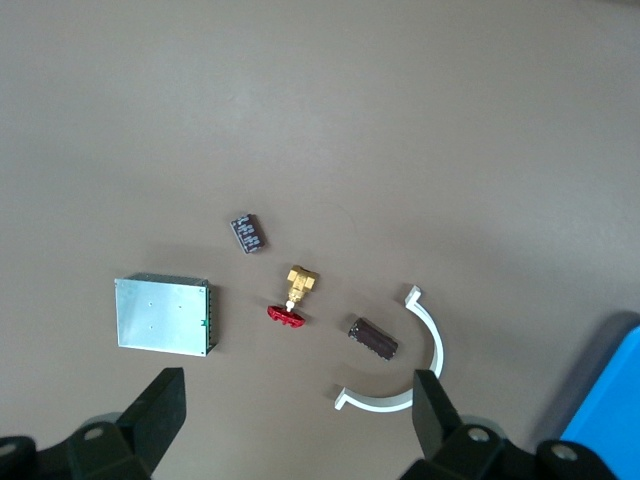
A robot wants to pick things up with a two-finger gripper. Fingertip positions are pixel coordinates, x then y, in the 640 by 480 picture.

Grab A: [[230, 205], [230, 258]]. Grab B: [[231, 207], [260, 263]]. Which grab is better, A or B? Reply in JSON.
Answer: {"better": "B", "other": "slips"}

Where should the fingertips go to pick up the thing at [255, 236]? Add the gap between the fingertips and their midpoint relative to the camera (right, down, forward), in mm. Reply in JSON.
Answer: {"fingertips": [[249, 205], [252, 258]], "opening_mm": 71, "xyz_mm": [-96, -16, 516]}

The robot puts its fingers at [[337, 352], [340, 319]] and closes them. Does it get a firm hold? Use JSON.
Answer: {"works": false, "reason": "misses"}

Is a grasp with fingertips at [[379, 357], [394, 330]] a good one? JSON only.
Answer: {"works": true}

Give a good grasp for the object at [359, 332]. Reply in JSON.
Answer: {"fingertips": [[364, 347], [383, 322]]}

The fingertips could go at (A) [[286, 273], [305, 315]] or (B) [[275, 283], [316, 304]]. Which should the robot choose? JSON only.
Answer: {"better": "B", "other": "finger_hits_object"}

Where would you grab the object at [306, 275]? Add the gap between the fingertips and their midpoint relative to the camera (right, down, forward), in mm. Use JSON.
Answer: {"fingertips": [[281, 287], [310, 301]], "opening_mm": 42, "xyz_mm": [-36, 66, 514]}

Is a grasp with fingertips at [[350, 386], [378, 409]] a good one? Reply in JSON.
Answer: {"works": false, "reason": "finger_hits_object"}

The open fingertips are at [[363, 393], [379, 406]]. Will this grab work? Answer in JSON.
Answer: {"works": false, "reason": "finger_hits_object"}

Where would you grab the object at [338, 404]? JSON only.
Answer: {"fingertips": [[359, 409], [379, 388]]}

